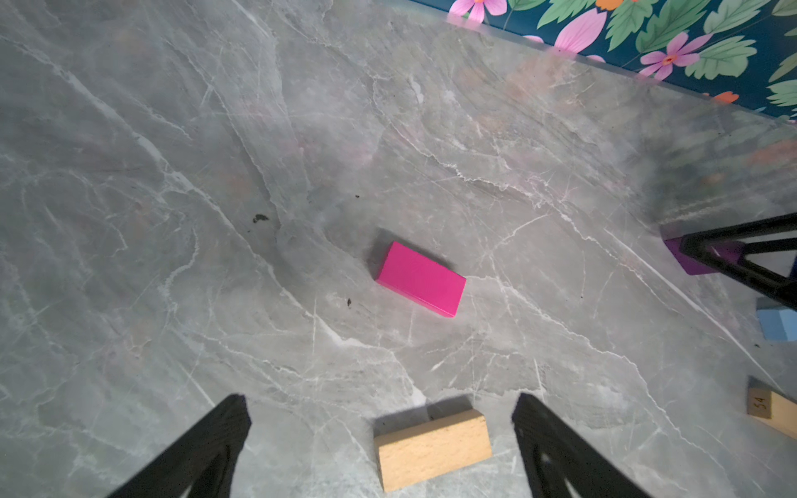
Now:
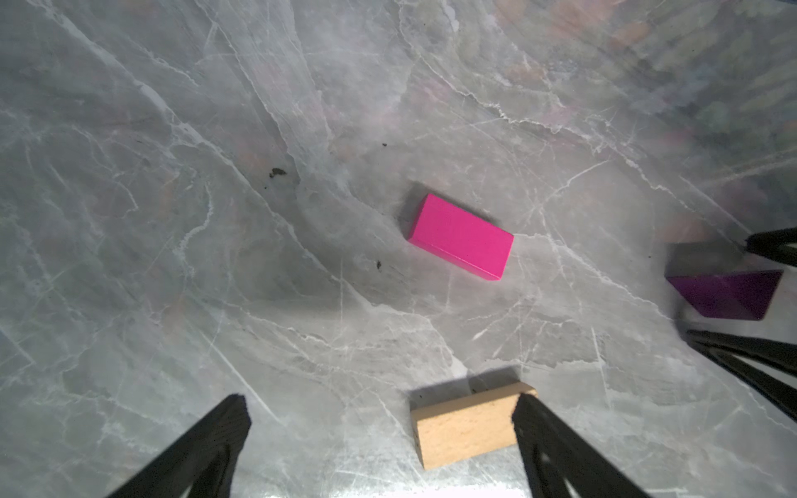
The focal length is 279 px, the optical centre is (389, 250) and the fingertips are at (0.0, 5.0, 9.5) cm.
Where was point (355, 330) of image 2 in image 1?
[326, 362]
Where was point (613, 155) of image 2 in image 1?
[551, 210]
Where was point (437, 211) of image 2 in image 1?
[402, 256]
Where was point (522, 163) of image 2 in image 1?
[475, 215]
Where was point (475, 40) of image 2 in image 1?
[436, 110]
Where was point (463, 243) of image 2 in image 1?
[423, 285]
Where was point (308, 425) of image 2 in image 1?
[278, 453]
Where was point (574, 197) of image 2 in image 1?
[519, 245]
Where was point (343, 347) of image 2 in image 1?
[313, 378]
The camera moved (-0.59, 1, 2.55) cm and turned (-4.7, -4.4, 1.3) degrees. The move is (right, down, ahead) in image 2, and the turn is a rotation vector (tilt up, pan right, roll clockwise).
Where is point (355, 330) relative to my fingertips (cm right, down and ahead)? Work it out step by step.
In image 1: (326, 362)
Lens distortion: small
With the camera's turn undone = (326, 362) rotated by (4.7, 4.4, -1.3) degrees = (352, 336)
Parallax in y = 336 - 330 = 6 px, too small to triangulate
Depth by eye ≈ 16.8 cm
Right of the camera ≈ -2.0 cm
Down from the camera ≈ 4.5 cm
Offset = (right, down, depth) - fingertips = (-2.0, 4.5, 16.8) - (0.0, 5.0, 9.5) = (-2.0, -0.5, 7.3) cm
Between the fingers? no
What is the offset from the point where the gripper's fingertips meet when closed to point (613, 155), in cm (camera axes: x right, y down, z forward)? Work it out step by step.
In image 1: (551, 210)
Lens distortion: small
With the camera's turn undone = (551, 210) rotated by (4.7, 4.4, -1.3) degrees = (583, 179)
Parallax in x = 583 - 613 = -30 px
Pixels from centre = 583 - 389 = 194 px
Depth = (focal length * move right - pixels from centre * move ahead) / parallax = (279 * (-0.59) - 194 * 2.55) / (-30) = (-164.61 - 494.7) / (-30) = -659.31 / (-30) = 22.0 cm
Right of the camera ≈ 17.8 cm
Down from the camera ≈ -7.1 cm
Offset = (right, down, depth) - fingertips = (17.8, -7.1, 22.0) - (0.0, 5.0, 9.5) = (17.8, -12.1, 12.5) cm
Between the fingers? no
